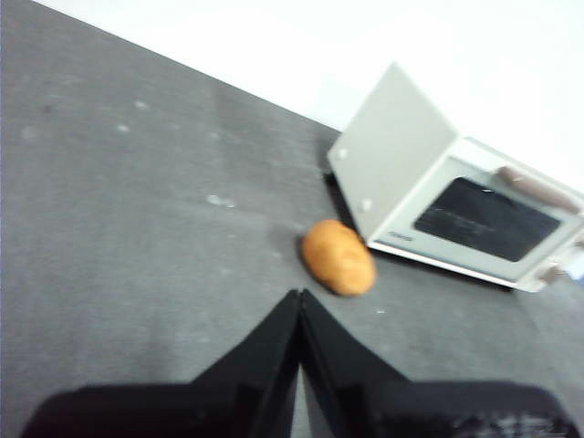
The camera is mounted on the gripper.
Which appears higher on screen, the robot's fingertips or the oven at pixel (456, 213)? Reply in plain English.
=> In the photo, the oven at pixel (456, 213) appears higher than the robot's fingertips.
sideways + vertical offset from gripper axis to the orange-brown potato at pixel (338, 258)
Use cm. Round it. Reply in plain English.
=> The sideways and vertical offset from the gripper's axis to the orange-brown potato at pixel (338, 258) is 4 cm to the right and 12 cm down.
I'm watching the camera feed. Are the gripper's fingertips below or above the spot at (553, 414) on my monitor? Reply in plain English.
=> In the photo, the gripper's fingertips are above the spot at (553, 414).
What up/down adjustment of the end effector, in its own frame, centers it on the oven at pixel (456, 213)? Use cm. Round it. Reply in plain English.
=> The TCP, moving up or down in the gripper's own frame to center on the oven at pixel (456, 213), needs to go 10 cm down.
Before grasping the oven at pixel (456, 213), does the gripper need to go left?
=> nope
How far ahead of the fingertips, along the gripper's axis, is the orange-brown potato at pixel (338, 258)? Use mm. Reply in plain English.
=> The forward distance from the fingertips along the approach axis to the orange-brown potato at pixel (338, 258) is 291 mm.
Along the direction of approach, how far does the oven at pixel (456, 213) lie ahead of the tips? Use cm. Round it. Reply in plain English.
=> Ignoring sideways offset, the oven at pixel (456, 213) is ahead of the fingertips along the tool axis by 38 cm.
